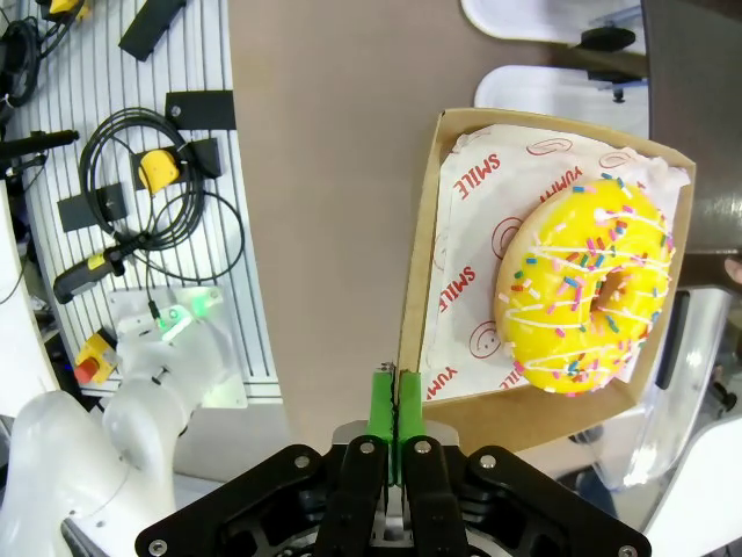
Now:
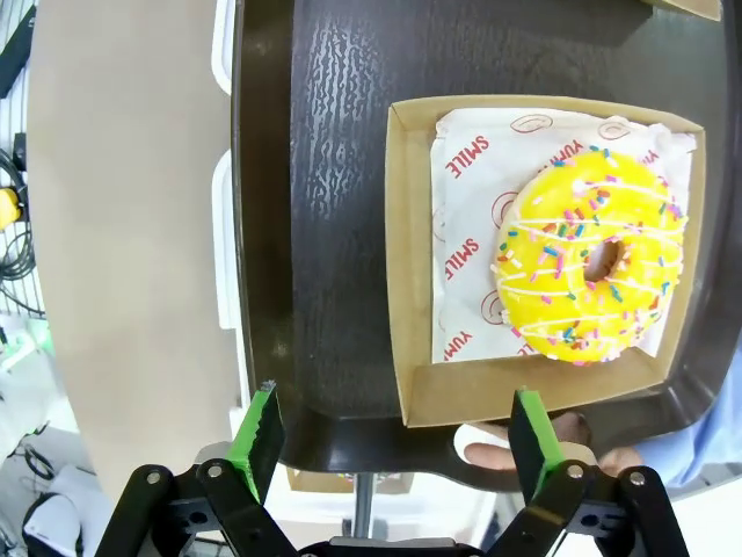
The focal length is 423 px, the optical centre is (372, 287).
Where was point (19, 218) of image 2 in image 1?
[176, 179]
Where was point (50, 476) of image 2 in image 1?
hidden
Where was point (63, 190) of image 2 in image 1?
[287, 122]
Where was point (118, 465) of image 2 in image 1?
[322, 419]
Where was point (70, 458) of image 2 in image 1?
hidden
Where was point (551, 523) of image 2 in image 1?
on the gripper
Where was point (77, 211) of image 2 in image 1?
[306, 142]
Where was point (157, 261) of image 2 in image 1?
[403, 184]
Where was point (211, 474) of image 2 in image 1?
on the gripper
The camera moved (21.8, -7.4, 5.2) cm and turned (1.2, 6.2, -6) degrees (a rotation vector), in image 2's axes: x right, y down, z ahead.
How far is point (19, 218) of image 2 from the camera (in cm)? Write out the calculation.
Same point in image 1: (176, 179)
Lens distortion: too large to triangulate
Depth by eye ~ 49.1 cm
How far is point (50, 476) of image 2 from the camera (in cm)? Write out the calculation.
Same point in image 1: hidden, so can't triangulate
Depth by eye ~ 170.2 cm
